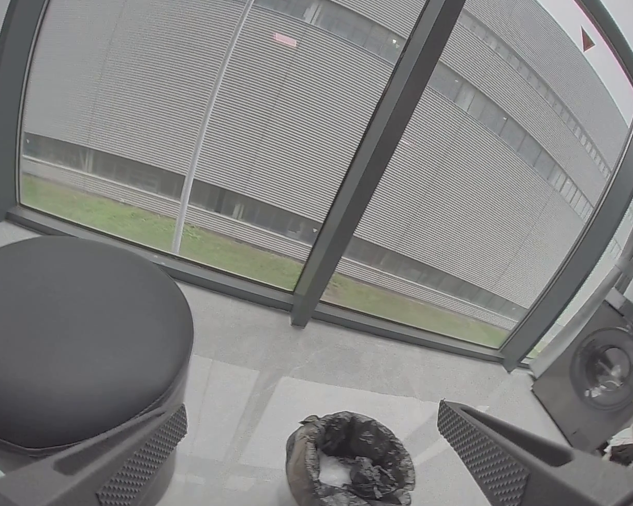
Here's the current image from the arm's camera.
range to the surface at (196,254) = 41.5 inches
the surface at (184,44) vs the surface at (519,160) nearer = the surface at (184,44)
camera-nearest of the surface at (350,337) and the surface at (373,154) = the surface at (373,154)
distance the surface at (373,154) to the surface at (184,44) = 28.6 inches
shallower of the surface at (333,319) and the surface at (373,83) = the surface at (373,83)
